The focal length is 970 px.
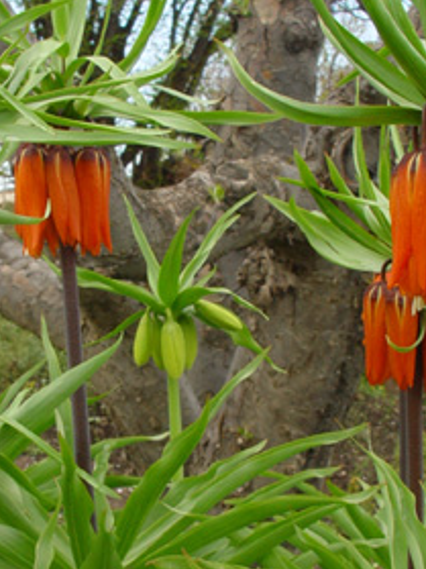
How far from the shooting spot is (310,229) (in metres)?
1.29

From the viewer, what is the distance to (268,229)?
2838 millimetres

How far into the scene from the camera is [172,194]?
122 inches

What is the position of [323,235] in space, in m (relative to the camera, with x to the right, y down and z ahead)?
(0.15, -0.07, 1.31)

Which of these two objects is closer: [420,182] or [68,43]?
[420,182]

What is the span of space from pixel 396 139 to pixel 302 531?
1.85 ft

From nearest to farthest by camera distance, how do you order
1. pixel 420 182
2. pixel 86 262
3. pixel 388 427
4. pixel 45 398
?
pixel 420 182, pixel 45 398, pixel 86 262, pixel 388 427

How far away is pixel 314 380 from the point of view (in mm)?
2982

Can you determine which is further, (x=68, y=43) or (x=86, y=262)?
(x=86, y=262)

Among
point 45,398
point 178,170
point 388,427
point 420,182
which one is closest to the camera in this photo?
point 420,182

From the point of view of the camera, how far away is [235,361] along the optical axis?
9.83 feet

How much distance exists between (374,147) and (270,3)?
65 cm

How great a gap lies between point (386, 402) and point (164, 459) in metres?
5.65

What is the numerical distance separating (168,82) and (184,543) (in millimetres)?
8824

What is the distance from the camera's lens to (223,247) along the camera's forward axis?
2.75 meters

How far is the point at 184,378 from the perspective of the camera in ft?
10.0

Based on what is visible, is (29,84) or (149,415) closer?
(29,84)

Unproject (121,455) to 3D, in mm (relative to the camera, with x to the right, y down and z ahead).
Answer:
(-357, 668, 3729)

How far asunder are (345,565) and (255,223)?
1.65 m

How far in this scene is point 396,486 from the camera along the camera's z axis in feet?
4.09

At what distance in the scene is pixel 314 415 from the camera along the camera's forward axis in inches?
119

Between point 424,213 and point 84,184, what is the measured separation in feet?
2.12

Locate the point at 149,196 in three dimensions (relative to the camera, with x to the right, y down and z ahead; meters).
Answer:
(-0.20, -0.28, 3.07)
